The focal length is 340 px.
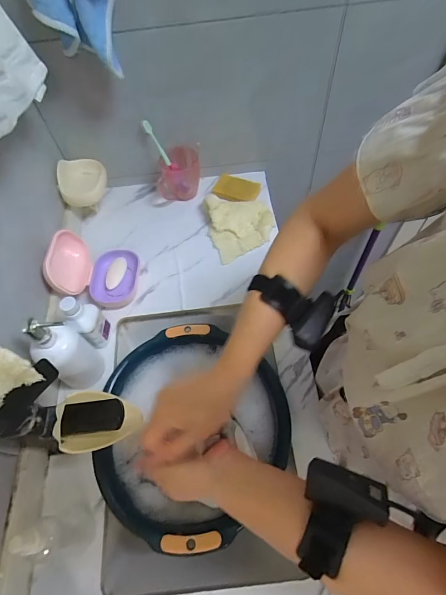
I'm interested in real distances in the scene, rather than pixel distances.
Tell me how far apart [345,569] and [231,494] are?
0.371ft

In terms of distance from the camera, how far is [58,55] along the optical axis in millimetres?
651

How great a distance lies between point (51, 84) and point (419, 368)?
82.4cm

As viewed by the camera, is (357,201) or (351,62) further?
(351,62)

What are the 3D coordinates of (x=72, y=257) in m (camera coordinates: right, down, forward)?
(-0.308, -0.081, 0.706)

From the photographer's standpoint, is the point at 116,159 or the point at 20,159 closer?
the point at 20,159

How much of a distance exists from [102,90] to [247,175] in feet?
1.250

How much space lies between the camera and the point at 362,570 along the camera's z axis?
0.290 metres

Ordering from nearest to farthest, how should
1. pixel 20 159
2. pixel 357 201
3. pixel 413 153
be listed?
pixel 413 153, pixel 357 201, pixel 20 159

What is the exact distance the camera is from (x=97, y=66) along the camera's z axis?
706 mm

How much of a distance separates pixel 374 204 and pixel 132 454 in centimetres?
52.7

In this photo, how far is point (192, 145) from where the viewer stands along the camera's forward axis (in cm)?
81.6

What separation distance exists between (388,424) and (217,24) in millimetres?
713

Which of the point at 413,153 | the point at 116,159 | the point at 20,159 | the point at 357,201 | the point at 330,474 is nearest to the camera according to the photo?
the point at 413,153

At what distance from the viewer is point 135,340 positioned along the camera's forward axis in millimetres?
734

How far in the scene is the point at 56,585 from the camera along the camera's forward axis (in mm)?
465

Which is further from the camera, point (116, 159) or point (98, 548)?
point (116, 159)

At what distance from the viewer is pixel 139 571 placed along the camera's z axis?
52.5 centimetres

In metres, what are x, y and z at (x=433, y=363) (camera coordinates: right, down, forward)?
(0.171, 0.054, 0.280)

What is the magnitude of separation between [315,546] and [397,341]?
0.627 feet

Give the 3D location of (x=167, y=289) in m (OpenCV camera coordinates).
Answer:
(-0.118, -0.017, 0.729)

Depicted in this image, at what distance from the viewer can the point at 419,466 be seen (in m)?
0.293

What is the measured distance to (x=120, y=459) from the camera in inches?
22.75
